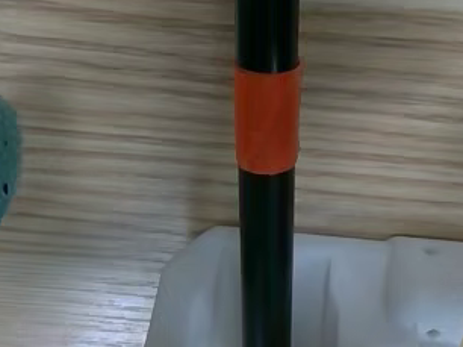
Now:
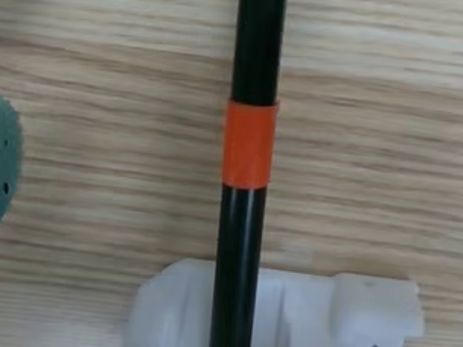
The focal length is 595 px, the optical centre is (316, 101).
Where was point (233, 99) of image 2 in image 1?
[242, 67]
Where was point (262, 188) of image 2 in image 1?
[288, 170]
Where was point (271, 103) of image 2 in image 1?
[291, 67]
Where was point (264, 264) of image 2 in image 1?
[305, 231]
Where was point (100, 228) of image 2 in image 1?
[115, 197]
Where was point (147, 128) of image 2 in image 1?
[150, 86]
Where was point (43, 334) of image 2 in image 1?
[74, 301]
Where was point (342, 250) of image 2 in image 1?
[396, 212]
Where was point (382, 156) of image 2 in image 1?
[441, 105]
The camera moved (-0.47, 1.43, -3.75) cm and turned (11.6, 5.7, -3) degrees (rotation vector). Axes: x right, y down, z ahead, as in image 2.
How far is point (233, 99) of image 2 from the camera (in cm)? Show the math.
Match in image 1: (242, 67)
Lens distortion: small
Without the rotation = (242, 67) rotated by (-11.6, -5.7, 3) degrees = (179, 183)
Disparity in y = 183 - 99 = 84 px
Pixels from centre = 183 - 101 = 82 px
Depth = (focal length * move down - pixels from centre * move ahead) / disparity = (595 * 1.43 - 82 * (-3.75)) / 84 = (850.85 - (-307.5)) / 84 = 1158.35 / 84 = 13.8 cm
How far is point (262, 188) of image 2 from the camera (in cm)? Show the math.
Match in image 1: (288, 170)
Lens distortion: small
Without the rotation = (288, 170) rotated by (-11.6, -5.7, 3) degrees = (218, 295)
Disparity in y = 295 - 188 = 107 px
Pixels from centre = 295 - 101 = 194 px
Depth = (focal length * move down - pixels from centre * move ahead) / disparity = (595 * 1.43 - 194 * (-3.75)) / 107 = (850.85 - (-727.5)) / 107 = 1578.35 / 107 = 14.8 cm
